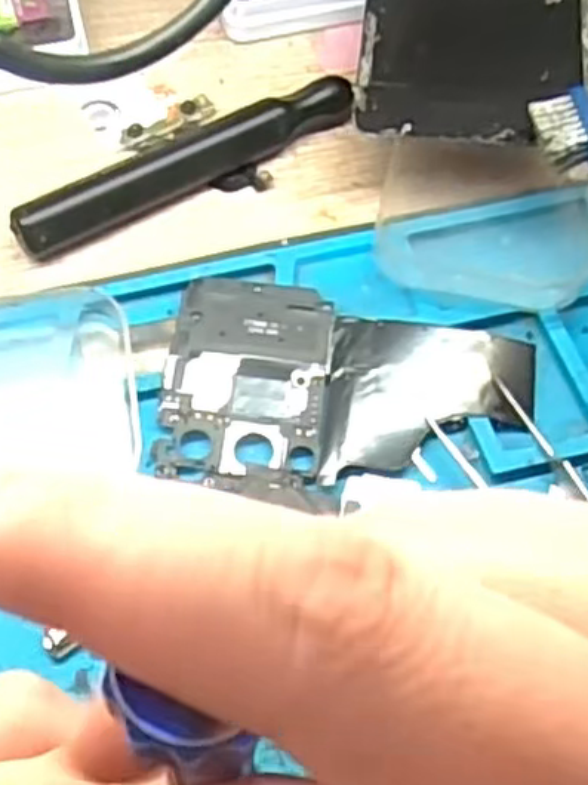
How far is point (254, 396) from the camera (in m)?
0.257
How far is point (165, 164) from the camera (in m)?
0.301
